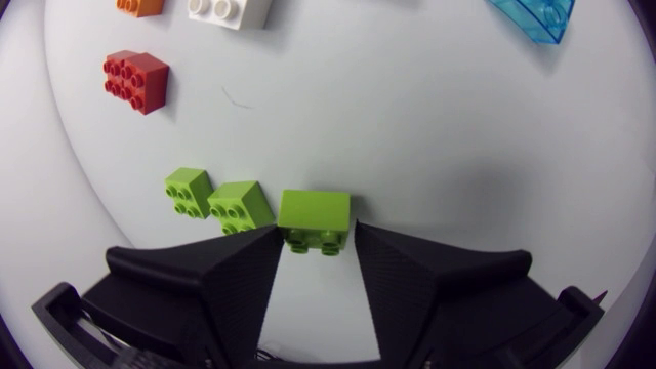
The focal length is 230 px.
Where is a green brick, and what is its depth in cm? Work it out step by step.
Pixel: (315, 210)
Opposite edges: (278, 221), (348, 224)
Size in the image = sqrt((348 - 278)^2 + (224 - 221)^2) = 70 px
Real size: about 3.1 cm
Depth = focal length * real size / size in the image = 230 * 3.1 / 70 = 10.2 cm
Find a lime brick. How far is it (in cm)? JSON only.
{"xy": [188, 182], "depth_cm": 13.8}
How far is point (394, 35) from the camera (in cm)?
7.6
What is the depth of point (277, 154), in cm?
12.2
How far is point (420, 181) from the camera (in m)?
0.10
